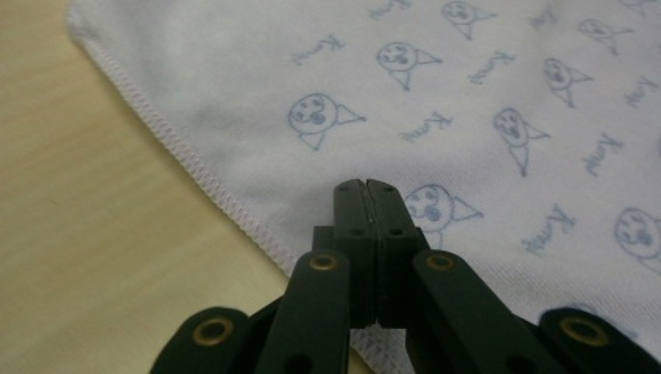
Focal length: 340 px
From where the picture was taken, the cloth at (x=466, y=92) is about 16.8 cm away.
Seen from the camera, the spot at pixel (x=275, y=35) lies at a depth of 16.3 cm.
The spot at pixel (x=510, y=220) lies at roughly 13.5 cm from the camera.
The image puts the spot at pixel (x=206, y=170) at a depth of 11.8 cm.
